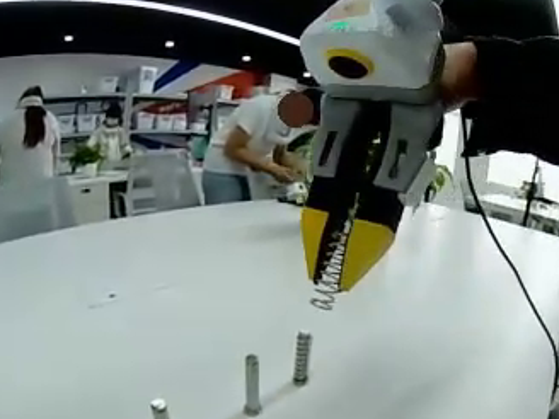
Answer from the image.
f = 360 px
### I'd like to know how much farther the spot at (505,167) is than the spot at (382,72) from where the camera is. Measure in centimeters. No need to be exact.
415 cm more distance.

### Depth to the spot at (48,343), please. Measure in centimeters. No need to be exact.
Roughly 37 cm from the viewpoint.

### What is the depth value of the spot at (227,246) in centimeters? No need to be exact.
Approximately 84 cm.

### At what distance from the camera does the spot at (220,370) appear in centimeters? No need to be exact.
35 cm from the camera.

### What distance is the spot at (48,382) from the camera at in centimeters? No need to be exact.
It's roughly 30 cm from the lens.

